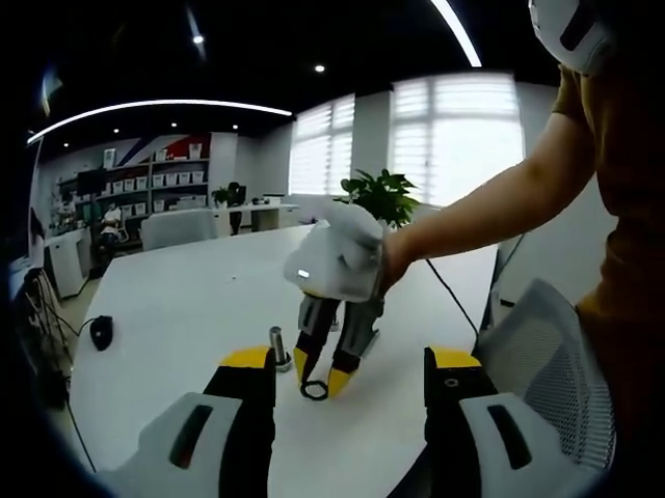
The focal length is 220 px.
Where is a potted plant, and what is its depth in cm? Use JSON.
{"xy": [381, 194], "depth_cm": 98.3}
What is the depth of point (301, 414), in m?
0.204
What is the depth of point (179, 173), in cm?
346.3
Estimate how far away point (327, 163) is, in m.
3.513
